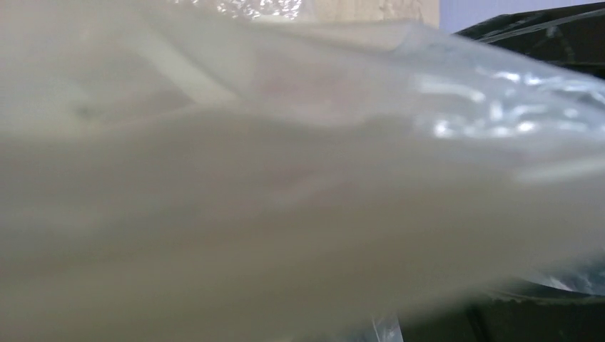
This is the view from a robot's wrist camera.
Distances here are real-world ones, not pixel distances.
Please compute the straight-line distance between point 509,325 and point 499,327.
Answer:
0.3 cm
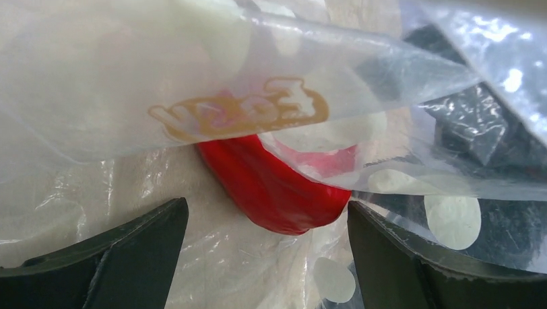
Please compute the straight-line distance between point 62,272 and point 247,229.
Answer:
13.6 cm
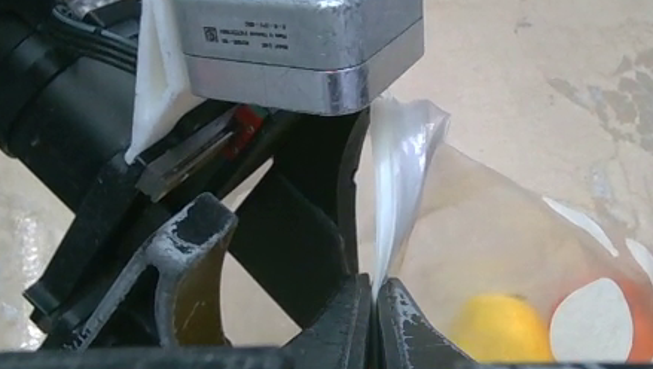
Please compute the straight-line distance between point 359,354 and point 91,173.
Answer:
11.4 cm
